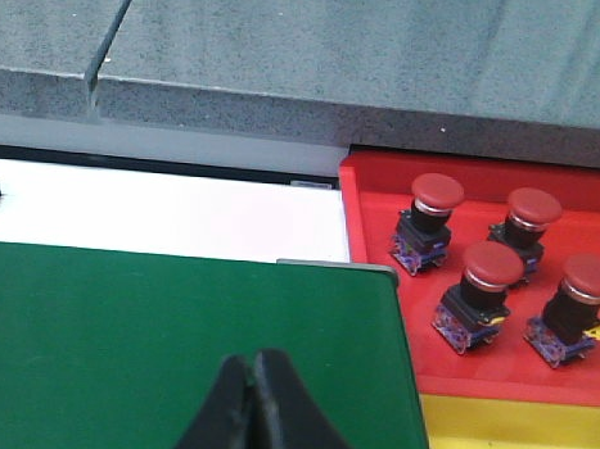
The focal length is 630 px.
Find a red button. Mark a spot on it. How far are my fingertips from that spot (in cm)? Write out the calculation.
Where the fingertips would meet: at (264, 403), depth: about 11.7 cm
Red button: at (436, 190), depth: about 46.1 cm
Forward = object depth - fingertip depth = 46.1 - 11.7 = 34.4 cm
Right of the fingertips: about 13.4 cm
Down from the fingertips: about -6.1 cm
Total distance = sqrt(forward^2 + right^2 + down^2) = sqrt(34.4^2 + 13.4^2 + (-6.1)^2) = 37.4 cm
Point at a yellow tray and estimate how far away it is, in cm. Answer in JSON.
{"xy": [487, 443], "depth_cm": 39.5}
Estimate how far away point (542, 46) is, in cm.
63.0
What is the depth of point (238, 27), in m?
0.599
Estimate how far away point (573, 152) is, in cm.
53.4
